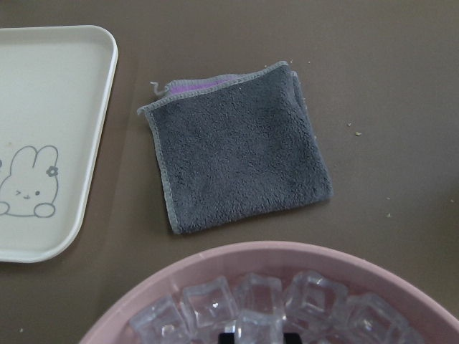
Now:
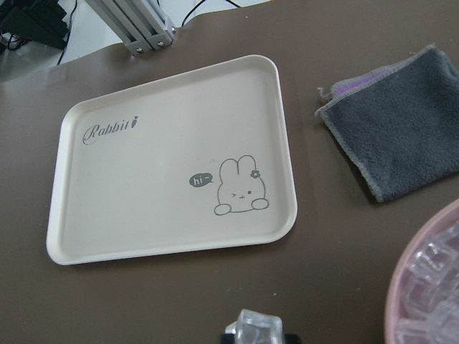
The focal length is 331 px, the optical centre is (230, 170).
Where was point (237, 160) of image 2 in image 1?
[37, 150]
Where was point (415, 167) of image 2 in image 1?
[224, 199]
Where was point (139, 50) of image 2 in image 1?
out of view
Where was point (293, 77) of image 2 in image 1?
[136, 64]
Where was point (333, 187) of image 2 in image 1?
[135, 205]
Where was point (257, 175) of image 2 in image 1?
[54, 173]
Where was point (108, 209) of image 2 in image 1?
out of view
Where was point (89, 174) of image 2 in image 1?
out of view
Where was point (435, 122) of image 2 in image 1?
[262, 151]
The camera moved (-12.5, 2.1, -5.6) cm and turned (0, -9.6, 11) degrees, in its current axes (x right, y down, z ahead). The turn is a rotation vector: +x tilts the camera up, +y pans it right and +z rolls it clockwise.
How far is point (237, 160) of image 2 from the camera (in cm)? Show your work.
In image 1: (37, 150)
Lens distortion: small
Corrected for the turn = (37, 150) rotated by (0, 9.6, -11) degrees = (105, 181)
Shift in x = 105 − 237 = -132 px
Pixels from centre = 105 − 230 = -125 px
Depth = (focal length × move right − pixels from centre × move ahead) ÷ shift = (331 × (-12.5) − (-125) × (-5.6)) ÷ (-132) = (-4137.5 − 700) ÷ (-132) = -4837.5 ÷ (-132) = 36.6 cm
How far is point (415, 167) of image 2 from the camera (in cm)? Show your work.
In image 1: (224, 199)
Lens distortion: small
Corrected for the turn = (224, 199) rotated by (0, 9.6, -11) degrees = (285, 195)
Shift in x = 285 − 415 = -130 px
Pixels from centre = 285 − 230 = 55 px
Depth = (focal length × move right − pixels from centre × move ahead) ÷ shift = (331 × (-12.5) − 55 × (-5.6)) ÷ (-130) = (-4137.5 − (-308)) ÷ (-130) = -3829.5 ÷ (-130) = 29.5 cm
